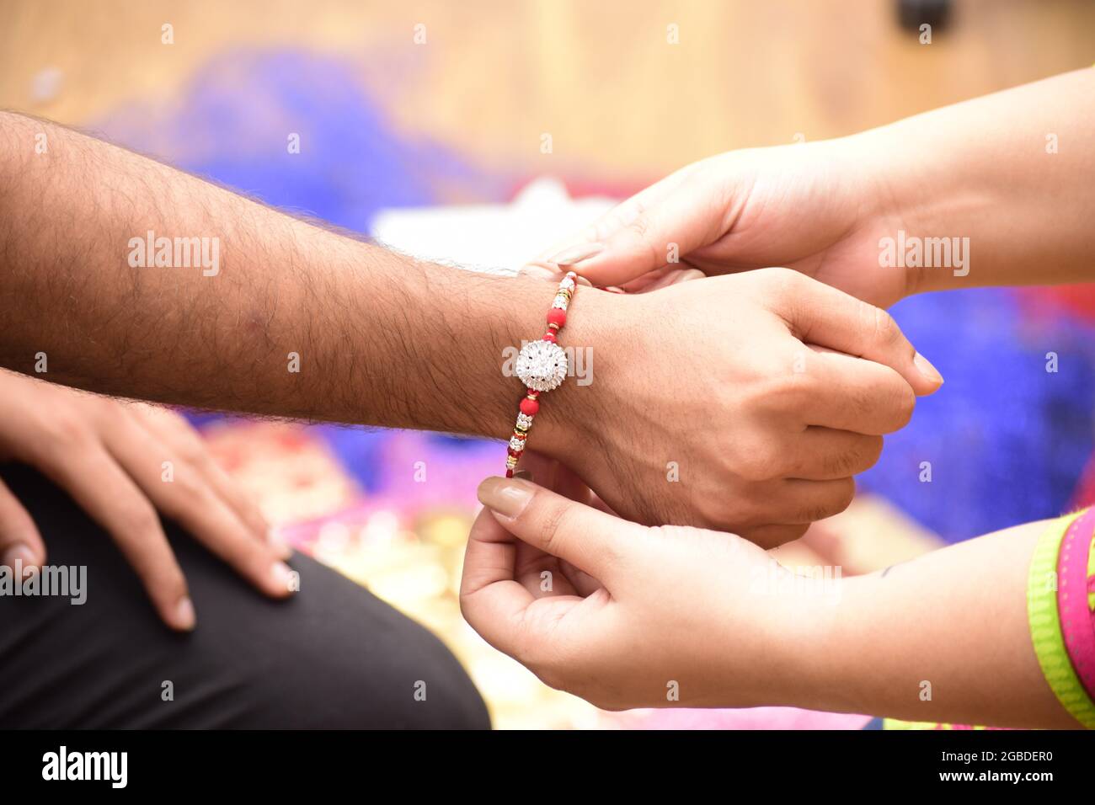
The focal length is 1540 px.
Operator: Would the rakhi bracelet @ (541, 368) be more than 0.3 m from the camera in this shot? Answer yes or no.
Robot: Yes.
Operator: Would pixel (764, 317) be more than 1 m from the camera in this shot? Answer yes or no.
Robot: No.
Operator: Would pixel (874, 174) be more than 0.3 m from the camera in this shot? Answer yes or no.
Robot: Yes.
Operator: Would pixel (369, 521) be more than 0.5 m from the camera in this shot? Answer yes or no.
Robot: Yes.
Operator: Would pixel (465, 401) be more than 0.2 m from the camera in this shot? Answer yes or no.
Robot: Yes.
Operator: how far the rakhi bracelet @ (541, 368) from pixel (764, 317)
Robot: 2.8 in.
